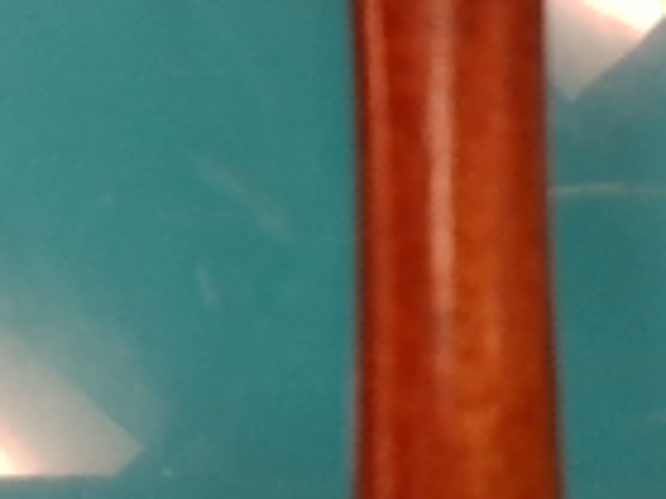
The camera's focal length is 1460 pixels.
Question: What depth would a depth sensor at the camera report for point (155,50)?
A. 4 centimetres B. 1 centimetre C. 9 centimetres D. 2 centimetres
Answer: C

Question: Compute the depth of point (227,347) in camera coordinates.
A. 9 centimetres B. 6 centimetres
Answer: A

Question: So how far away from us is point (222,261) in this picture?
A. 9 centimetres B. 17 centimetres
Answer: A

Question: Let me know the depth of point (620,415).
A. 5 centimetres B. 3 centimetres C. 8 centimetres
Answer: C

